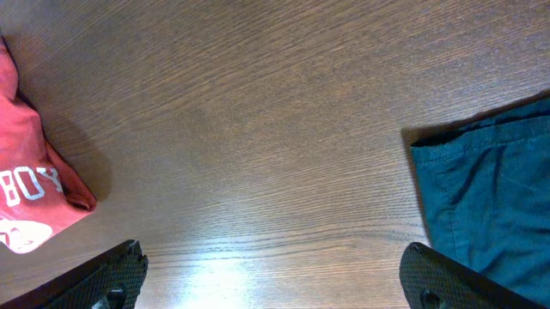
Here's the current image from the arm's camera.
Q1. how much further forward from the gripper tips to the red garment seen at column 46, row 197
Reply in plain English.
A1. In the pointing direction, the distance still to close between the jaws and the red garment seen at column 46, row 197 is 190 mm.

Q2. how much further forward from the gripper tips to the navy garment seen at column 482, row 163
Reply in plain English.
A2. In the pointing direction, the distance still to close between the jaws and the navy garment seen at column 482, row 163 is 104 mm.

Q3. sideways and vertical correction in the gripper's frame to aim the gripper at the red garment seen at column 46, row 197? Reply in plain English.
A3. To line the gripper up with the red garment seen at column 46, row 197 in its own frame, it should move 257 mm to the left and 104 mm down.

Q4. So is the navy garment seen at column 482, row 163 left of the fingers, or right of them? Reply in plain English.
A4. The navy garment seen at column 482, row 163 is positioned to the gripper's right.

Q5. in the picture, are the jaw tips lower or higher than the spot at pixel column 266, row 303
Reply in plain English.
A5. The jaw tips are higher in the picture.

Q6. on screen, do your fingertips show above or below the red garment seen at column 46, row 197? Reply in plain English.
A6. The fingertips appear below the red garment seen at column 46, row 197 in the 2D image.

